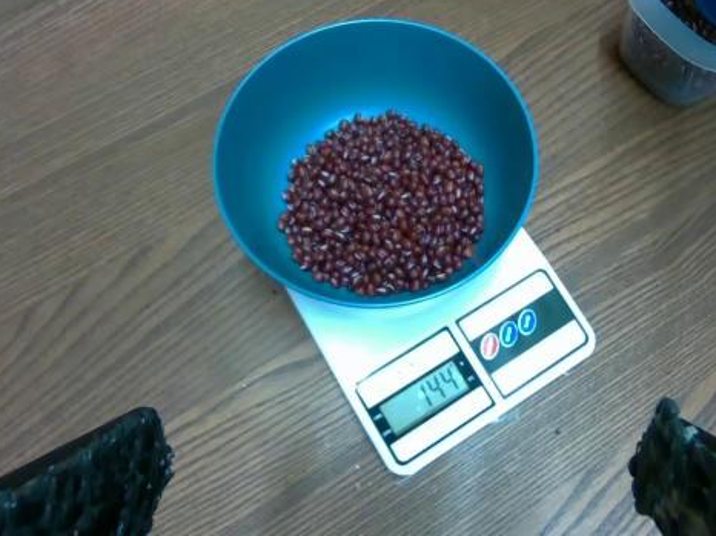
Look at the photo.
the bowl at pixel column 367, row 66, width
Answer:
about 16.8 cm
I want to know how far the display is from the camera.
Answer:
about 30.4 cm
